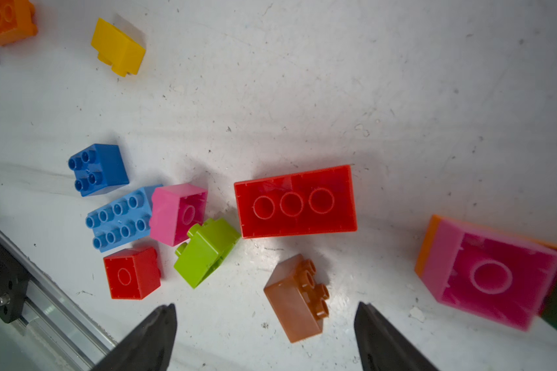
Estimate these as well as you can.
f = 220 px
Operator: Which way, leftward or rightward in the camera's view, must the lime green lego brick at (202, 255) be slid to knock into the red plastic lego brick at (300, 203)?
Robot: rightward
Operator: Trading the positions of the lime green lego brick at (202, 255) and the brown lego brick at (298, 297), which of them, the lime green lego brick at (202, 255) or the brown lego brick at (298, 297), moves to the right?
Robot: the lime green lego brick
Operator: Scanning the photo from top to bottom, do you reach the yellow lego brick at (121, 54) before the lime green lego brick at (202, 255)?
Robot: yes
Operator: Would the yellow lego brick at (121, 54) be in the half of this photo touching the neighbouring image if the neighbour went on the right?
Robot: no
